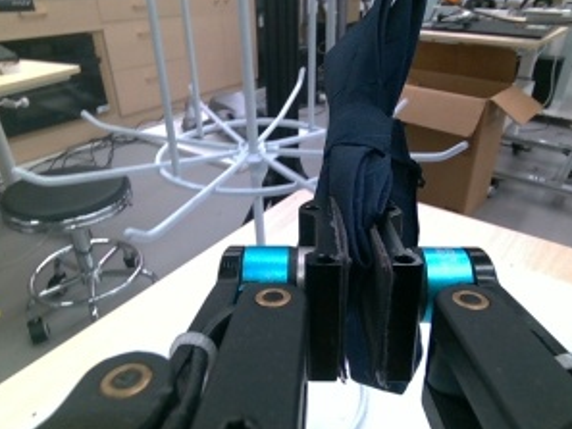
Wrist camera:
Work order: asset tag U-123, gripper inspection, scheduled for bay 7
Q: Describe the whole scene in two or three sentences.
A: A black robotic gripper with bright blue cylindrical parts is holding a bundle of dark navy fabric above a light-coloured table. Behind it is a pale metal rack with curved arms radiating from a central pole. A round black stool on wheels, an open cardboard box and wooden drawers are visible in the background.
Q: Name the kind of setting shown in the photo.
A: An indoor lab or workshop
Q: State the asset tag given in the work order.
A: The asset tag is U-123.
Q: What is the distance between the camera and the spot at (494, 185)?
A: 6.6 ft
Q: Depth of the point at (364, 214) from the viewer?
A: 0.3 ft
